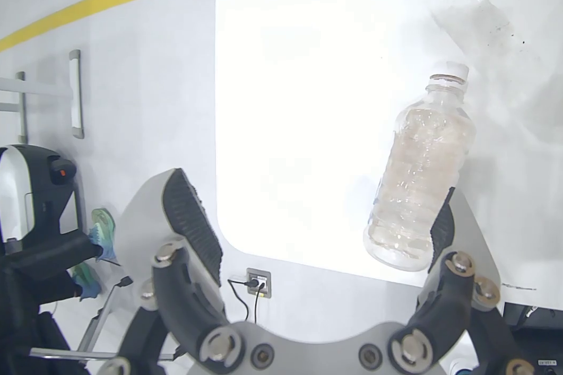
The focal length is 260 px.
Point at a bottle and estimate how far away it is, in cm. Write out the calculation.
Pixel: (433, 131)
Edge pixels: (388, 264), (458, 63)
Size in the image = √((458 - 388)² + (264 - 63)²) = 213 px
Physical size ≈ 17.9 cm
Distance = focal length × physical size / size in the image = 260 × 17.9 / 213 = 21.8 cm
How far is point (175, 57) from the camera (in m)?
1.07
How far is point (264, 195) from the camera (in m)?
0.32
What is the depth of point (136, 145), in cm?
119.7
